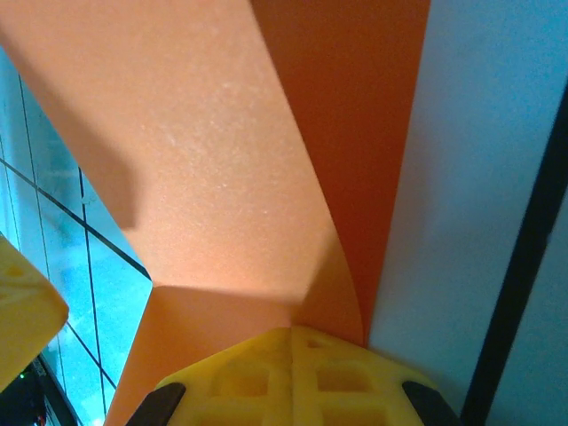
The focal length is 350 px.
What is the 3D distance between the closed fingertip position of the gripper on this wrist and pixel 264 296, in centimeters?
1.5

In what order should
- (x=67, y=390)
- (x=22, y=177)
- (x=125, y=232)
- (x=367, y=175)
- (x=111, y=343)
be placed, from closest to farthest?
(x=367, y=175)
(x=125, y=232)
(x=111, y=343)
(x=22, y=177)
(x=67, y=390)

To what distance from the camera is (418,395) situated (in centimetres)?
5.9

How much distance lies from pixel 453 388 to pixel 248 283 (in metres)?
0.06

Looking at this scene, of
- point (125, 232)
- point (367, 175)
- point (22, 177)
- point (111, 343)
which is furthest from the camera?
point (22, 177)

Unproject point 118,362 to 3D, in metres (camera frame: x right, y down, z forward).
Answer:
(-0.096, 0.085, 0.203)

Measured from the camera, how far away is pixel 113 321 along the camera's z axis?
195 millimetres

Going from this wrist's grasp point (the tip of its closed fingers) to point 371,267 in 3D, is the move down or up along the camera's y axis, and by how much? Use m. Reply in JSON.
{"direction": "up", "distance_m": 0.024}

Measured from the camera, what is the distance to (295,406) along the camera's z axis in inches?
2.25

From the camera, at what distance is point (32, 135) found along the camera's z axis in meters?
0.24

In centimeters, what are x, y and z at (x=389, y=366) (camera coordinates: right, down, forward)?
(2.1, 2.9, 6.9)

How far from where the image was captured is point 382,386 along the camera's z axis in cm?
6.2

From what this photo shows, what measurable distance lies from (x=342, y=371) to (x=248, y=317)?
0.133 feet

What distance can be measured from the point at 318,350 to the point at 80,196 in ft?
0.57

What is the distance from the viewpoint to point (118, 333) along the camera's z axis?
193 millimetres

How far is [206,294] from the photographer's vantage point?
0.12 meters

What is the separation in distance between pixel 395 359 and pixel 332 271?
0.02 meters

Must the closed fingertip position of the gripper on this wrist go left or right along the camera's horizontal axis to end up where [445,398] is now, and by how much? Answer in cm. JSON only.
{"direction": "right", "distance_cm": 3.0}

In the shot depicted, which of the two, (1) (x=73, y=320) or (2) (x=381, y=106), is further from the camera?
(1) (x=73, y=320)

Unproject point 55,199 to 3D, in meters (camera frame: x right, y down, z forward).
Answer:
(-0.151, -0.012, 0.229)

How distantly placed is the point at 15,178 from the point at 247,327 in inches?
12.04

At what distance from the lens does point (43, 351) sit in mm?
359

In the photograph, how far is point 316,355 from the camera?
7.4cm

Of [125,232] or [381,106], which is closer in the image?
[381,106]

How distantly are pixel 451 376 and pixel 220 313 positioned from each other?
71 millimetres

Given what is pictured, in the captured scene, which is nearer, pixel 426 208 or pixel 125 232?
pixel 426 208

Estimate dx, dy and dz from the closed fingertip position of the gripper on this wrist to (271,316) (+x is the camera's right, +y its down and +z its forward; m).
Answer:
(-0.006, -0.006, 0.005)
